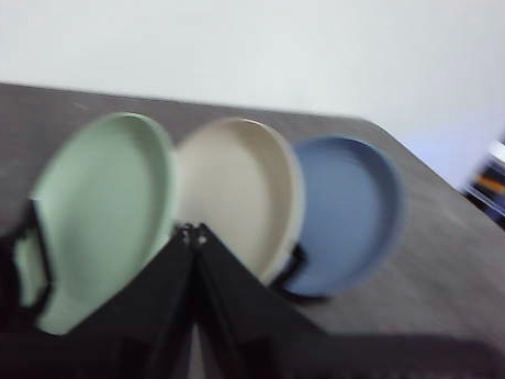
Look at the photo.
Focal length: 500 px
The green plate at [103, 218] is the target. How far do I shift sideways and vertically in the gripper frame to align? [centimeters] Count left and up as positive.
(8.4, -15.9)
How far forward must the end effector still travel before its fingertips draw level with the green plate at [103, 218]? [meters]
0.295
